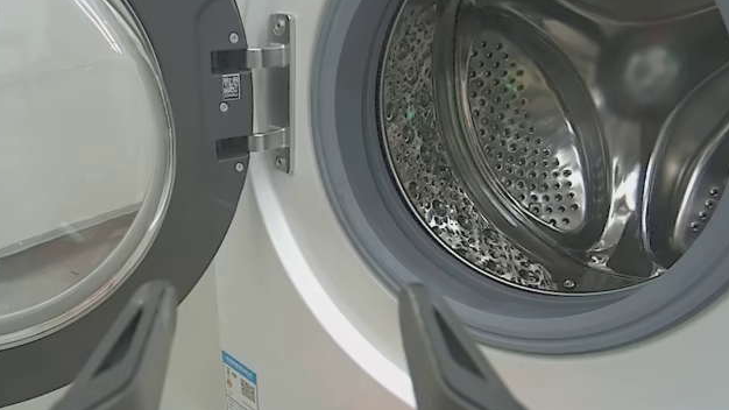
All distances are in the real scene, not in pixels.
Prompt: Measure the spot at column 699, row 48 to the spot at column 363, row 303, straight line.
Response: ~415 mm

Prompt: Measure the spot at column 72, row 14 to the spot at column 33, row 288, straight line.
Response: ~174 mm

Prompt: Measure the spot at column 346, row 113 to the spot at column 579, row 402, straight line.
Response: ~274 mm

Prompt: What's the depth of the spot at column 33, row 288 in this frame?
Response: It's about 339 mm away.

